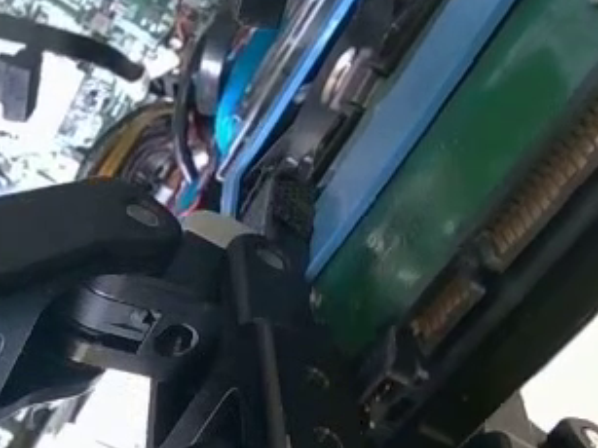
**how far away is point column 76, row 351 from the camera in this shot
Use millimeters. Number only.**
100

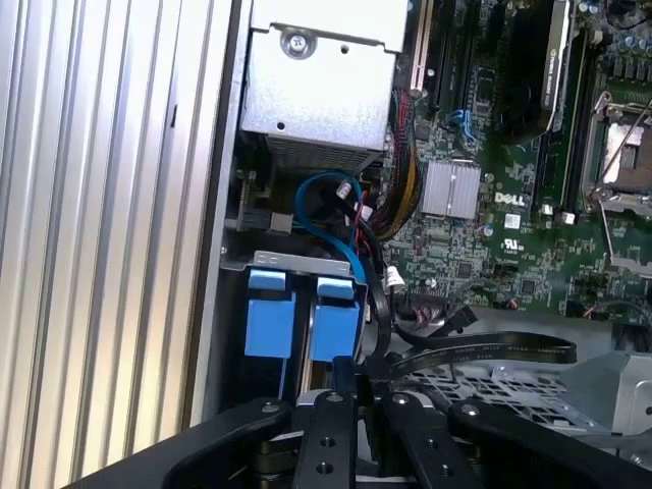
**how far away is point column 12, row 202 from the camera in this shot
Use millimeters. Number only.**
314

